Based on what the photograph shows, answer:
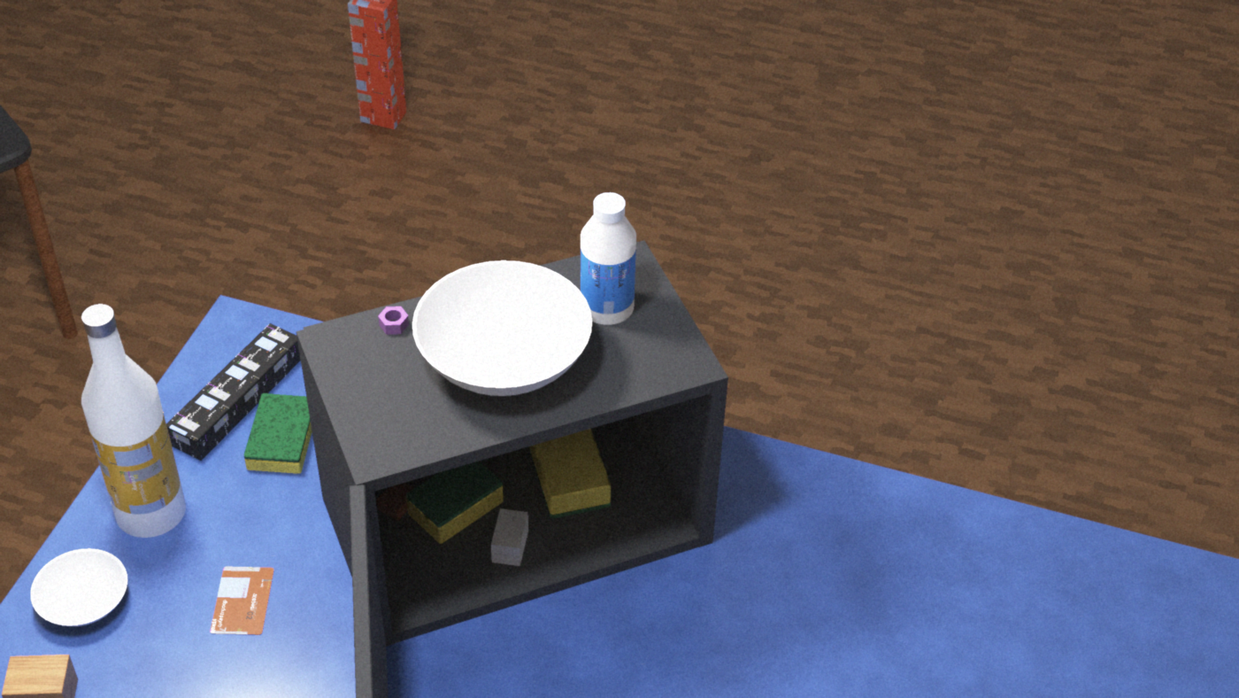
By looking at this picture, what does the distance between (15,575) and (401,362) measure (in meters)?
1.52

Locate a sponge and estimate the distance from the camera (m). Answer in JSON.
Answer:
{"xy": [454, 500], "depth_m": 1.882}

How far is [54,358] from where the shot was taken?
3.32 metres

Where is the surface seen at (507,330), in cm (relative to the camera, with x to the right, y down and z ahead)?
(-11.2, -1.8, 175.7)

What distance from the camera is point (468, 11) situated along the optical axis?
13.528 ft

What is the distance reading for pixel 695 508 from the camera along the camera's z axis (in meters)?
1.88

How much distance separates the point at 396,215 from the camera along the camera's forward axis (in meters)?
3.62

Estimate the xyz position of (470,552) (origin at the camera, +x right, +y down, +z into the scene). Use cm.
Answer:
(-15.9, 21.7, 187.6)

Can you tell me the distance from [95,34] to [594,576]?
2.64 meters

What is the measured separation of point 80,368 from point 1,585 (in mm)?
501

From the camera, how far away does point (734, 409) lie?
3.26 metres

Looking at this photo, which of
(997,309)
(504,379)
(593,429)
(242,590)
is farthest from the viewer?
(997,309)

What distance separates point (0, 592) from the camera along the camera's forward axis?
2.94 m

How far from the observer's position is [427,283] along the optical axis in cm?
348.3

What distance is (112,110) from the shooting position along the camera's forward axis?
384.2 cm

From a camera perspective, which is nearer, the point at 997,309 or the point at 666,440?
the point at 666,440

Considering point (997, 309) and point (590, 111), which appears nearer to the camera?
point (997, 309)

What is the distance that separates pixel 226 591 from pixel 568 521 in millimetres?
370
